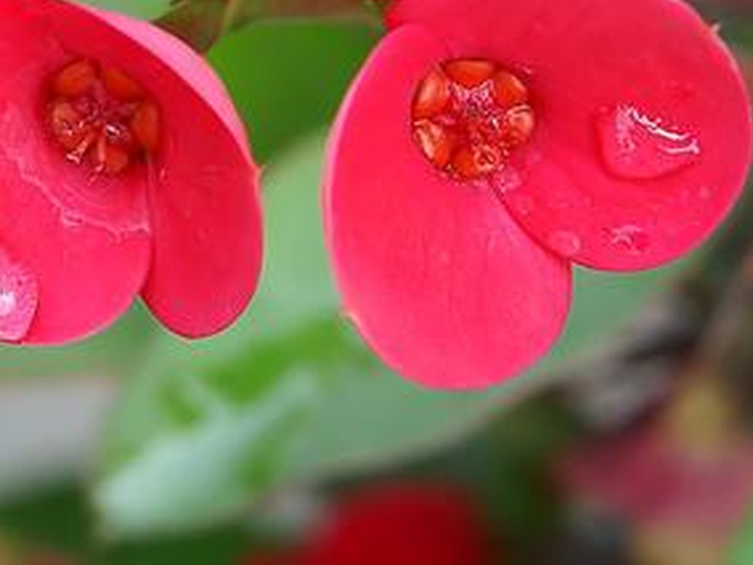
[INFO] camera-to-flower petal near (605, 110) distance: 10.2 cm
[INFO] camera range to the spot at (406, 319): 9.9 cm
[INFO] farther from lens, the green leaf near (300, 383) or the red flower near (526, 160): The green leaf
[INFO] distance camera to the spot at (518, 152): 10.5 cm
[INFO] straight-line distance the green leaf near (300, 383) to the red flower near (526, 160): 3.1 cm
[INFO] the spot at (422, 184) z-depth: 10.2 cm
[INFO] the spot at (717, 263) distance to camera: 14.5 cm
